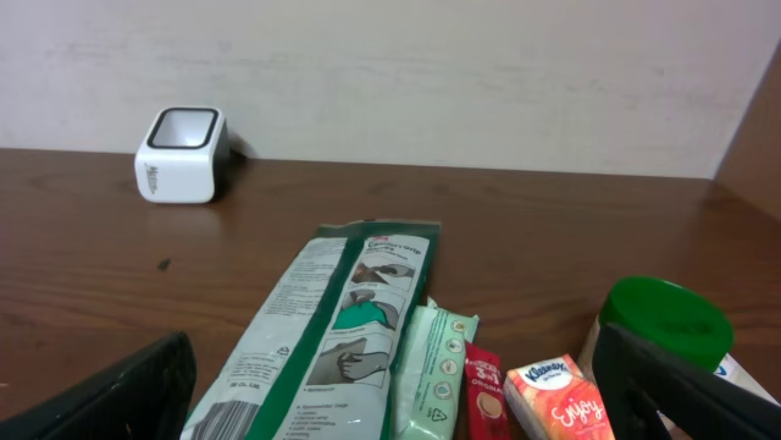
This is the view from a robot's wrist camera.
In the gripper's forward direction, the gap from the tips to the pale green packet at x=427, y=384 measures 12.0 centimeters.
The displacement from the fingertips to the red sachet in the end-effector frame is 7.1 centimeters right, 14.5 centimeters down and 13.4 centimeters forward.
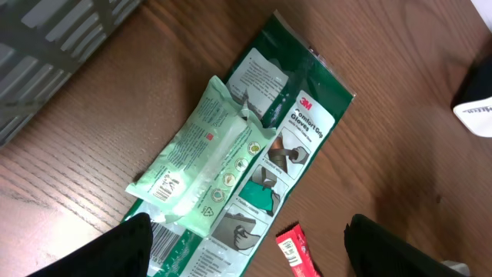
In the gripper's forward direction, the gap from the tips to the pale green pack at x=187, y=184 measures 10.7 centimeters.
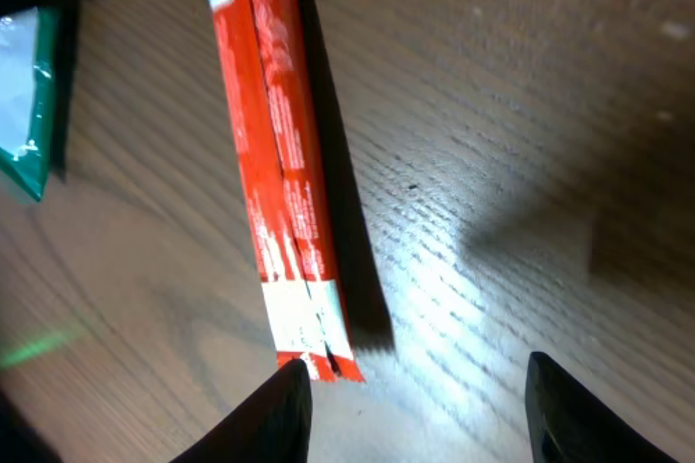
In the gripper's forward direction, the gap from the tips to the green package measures 10.6 centimeters.
